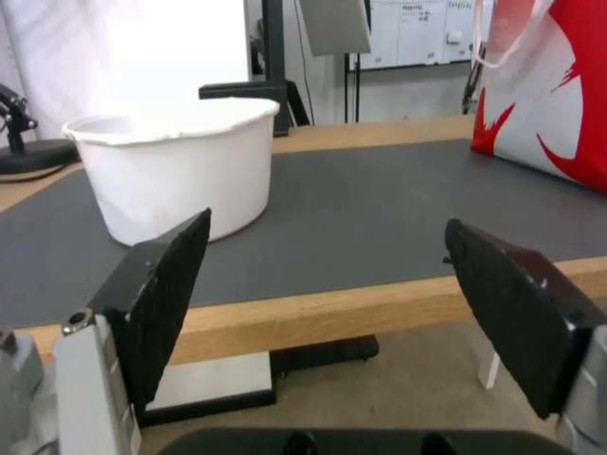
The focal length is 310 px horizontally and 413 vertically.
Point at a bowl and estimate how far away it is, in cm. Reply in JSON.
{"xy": [176, 163], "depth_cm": 27.4}
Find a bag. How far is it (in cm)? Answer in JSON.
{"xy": [556, 107], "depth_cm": 37.9}
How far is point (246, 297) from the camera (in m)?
0.253
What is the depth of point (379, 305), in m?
0.250
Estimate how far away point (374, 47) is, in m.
2.774
